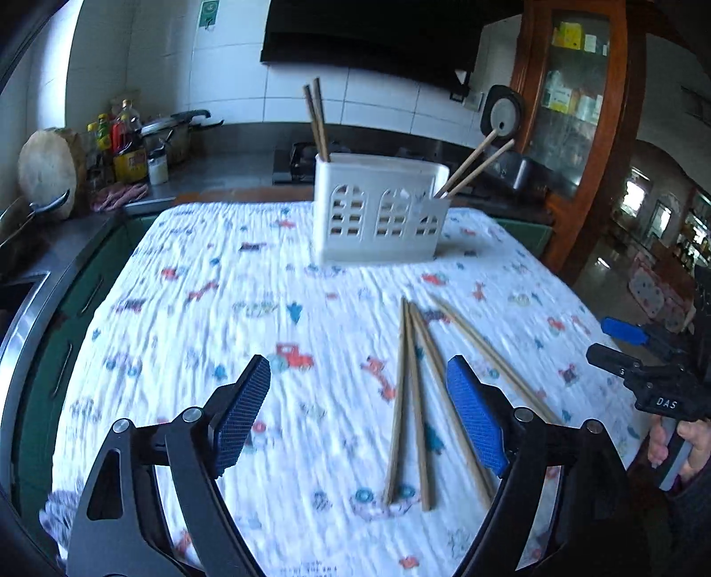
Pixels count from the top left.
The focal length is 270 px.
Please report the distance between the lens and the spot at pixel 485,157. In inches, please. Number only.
40.3
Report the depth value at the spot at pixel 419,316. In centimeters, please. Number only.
31.6
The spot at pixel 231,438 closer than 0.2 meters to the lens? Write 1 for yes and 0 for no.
1
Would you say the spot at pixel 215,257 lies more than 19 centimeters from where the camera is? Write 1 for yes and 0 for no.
1
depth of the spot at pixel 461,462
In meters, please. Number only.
0.184
